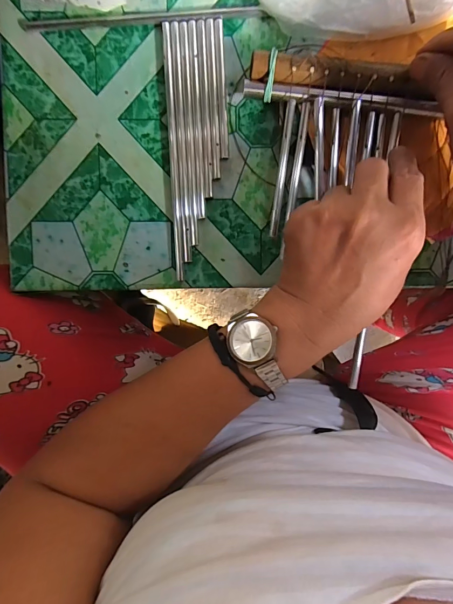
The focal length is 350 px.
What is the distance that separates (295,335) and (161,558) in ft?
0.459

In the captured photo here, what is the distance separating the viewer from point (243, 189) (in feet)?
0.893

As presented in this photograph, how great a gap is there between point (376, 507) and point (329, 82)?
0.272 meters

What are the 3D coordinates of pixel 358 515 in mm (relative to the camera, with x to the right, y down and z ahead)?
(71, 115, 188)

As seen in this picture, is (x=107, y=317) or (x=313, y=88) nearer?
(x=313, y=88)

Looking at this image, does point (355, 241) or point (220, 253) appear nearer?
point (355, 241)

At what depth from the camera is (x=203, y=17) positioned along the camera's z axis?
25.7 centimetres

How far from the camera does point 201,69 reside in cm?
26.1

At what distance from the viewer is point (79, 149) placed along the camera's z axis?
26.7cm

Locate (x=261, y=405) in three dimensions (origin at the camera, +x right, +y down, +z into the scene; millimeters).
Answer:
(34, 100, 338)

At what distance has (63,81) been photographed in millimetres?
264

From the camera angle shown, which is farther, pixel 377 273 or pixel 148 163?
pixel 148 163

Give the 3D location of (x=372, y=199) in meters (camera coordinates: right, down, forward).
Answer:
(0.084, -0.059, 0.202)

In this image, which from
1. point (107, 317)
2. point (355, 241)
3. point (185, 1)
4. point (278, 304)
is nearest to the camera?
point (355, 241)

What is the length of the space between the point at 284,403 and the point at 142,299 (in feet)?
1.509

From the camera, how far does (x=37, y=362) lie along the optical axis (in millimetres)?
273

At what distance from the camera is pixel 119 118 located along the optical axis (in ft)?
0.874

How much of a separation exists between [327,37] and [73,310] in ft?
0.968

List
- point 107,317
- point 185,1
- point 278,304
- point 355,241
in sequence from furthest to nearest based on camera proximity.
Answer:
point 107,317 → point 185,1 → point 278,304 → point 355,241

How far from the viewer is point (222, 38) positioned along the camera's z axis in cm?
25.9

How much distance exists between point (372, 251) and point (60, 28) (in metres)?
0.279

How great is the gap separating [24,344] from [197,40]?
26.3cm

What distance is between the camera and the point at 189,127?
26.4cm
